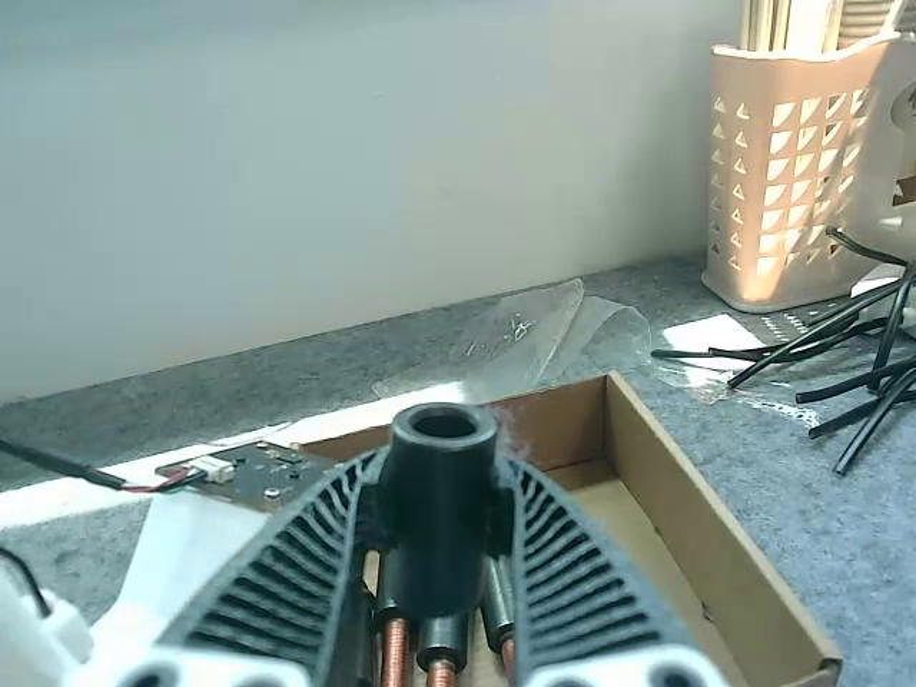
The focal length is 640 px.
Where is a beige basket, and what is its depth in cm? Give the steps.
Pixel: (802, 158)
Edges: (804, 303), (814, 56)
Size in pixels = √((814 - 804)² + (303 - 56)²) = 247 px
True size ≈ 15.7 cm
Distance from the camera = focal length × true size / size in pixels = 640 × 15.7 / 247 = 40.7 cm
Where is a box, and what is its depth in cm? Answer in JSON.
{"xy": [674, 493], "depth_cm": 25.2}
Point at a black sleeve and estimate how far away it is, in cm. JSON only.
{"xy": [440, 493], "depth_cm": 11.0}
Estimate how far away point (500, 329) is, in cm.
42.9
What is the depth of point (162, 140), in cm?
40.4
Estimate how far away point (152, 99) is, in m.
0.39
